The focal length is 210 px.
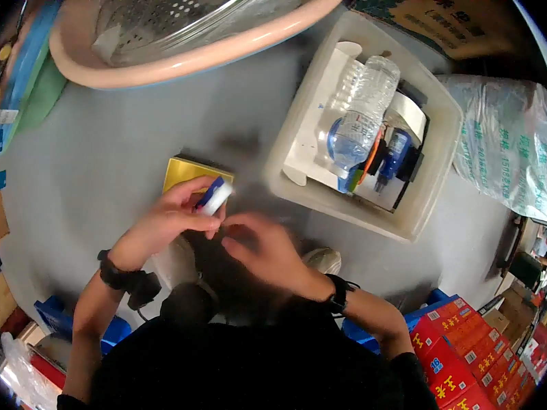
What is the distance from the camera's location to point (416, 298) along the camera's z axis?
0.69 meters

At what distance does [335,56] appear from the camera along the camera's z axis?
290 millimetres

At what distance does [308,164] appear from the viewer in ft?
1.12

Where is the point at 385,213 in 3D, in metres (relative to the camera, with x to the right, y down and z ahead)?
(0.215, 0.017, 0.364)

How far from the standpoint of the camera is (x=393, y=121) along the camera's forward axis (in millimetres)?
354

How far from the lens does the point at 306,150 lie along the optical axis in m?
0.33

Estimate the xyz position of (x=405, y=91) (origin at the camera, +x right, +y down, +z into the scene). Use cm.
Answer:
(24.9, -21.4, 29.4)

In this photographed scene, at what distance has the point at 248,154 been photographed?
1.415 ft

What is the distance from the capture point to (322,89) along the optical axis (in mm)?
307

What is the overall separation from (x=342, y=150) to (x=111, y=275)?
0.38 m

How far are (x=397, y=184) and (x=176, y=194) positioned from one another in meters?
0.45

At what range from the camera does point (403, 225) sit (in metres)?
0.35

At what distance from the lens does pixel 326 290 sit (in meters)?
0.27

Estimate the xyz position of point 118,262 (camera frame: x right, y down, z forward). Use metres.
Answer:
(-0.200, 0.075, 0.211)
